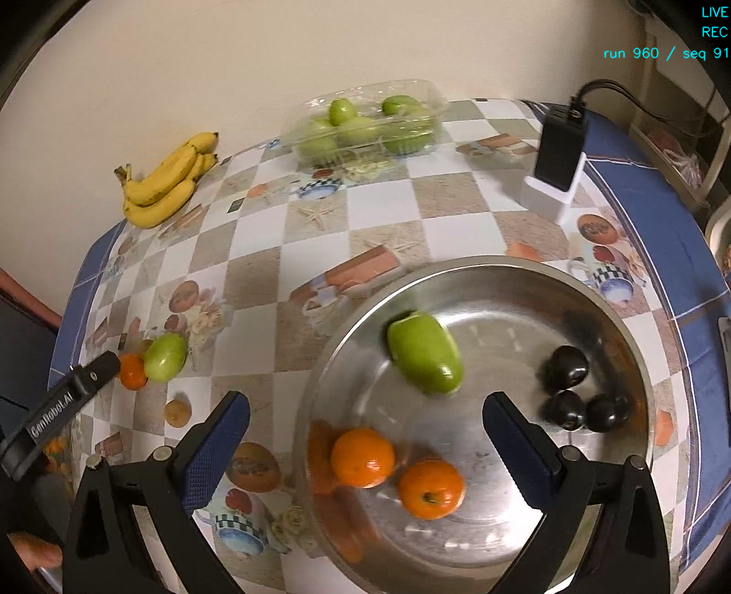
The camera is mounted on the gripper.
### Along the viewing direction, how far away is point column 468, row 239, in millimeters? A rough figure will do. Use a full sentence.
The range from the camera to point column 468, row 239 is 219 mm.

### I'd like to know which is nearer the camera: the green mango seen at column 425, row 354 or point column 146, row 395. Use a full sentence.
Depth-wise, of the green mango seen at column 425, row 354 and point column 146, row 395, the nearer is the green mango seen at column 425, row 354.

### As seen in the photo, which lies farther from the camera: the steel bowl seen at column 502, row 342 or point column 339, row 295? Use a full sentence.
Comparing the steel bowl seen at column 502, row 342 with point column 339, row 295, the object at greater depth is point column 339, row 295.

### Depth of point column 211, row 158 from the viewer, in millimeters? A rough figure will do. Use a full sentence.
Relative to the camera, point column 211, row 158 sits at a depth of 381 mm.

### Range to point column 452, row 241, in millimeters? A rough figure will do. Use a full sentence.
Point column 452, row 241 sits 222 mm from the camera.

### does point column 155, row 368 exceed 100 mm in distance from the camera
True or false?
true

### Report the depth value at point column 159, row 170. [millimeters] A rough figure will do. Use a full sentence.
The range from the camera to point column 159, row 170 is 331 mm.

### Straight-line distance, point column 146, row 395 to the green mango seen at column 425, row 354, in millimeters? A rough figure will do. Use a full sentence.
In the real scene, point column 146, row 395 and the green mango seen at column 425, row 354 are separated by 292 mm, point to point.

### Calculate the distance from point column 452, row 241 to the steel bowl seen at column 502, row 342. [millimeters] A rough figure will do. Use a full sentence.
The 3D distance between point column 452, row 241 and the steel bowl seen at column 502, row 342 comes to 95 mm.

